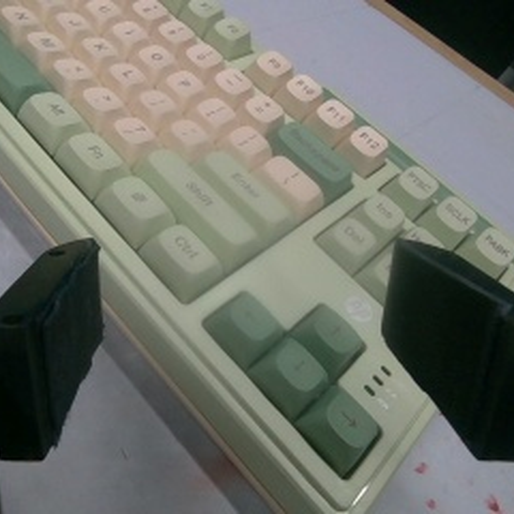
**Question:** Compared with the Ctrl key at (x=180, y=260), does the space bar have more room between it and the photo's top edge?
A. yes
B. no
**Answer:** B. no

**Question:** Which half of the photo should I crop off to remove the space bar, right or left?
A. right
B. left
**Answer:** B. left

**Question:** Of the Ctrl key at (x=180, y=260) or the space bar, which one would someone be wrong to call the one on the left in this photo?
A. the Ctrl key
B. the space bar
**Answer:** A. the Ctrl key

**Question:** Would pulling the pale green keyboard at (x=174, y=150) to the right bring it closer to the centre of the photo?
A. yes
B. no
**Answer:** A. yes

**Question:** Which of the space bar or the Ctrl key at (x=180, y=260) has the larger y coordinate if y increases downward in the image?
A. the space bar
B. the Ctrl key
**Answer:** B. the Ctrl key

**Question:** Which side edge, left or right, would the pale green keyboard at (x=174, y=150) leave the frame through if it took the shortest horizontal path out?
A. right
B. left
**Answer:** B. left

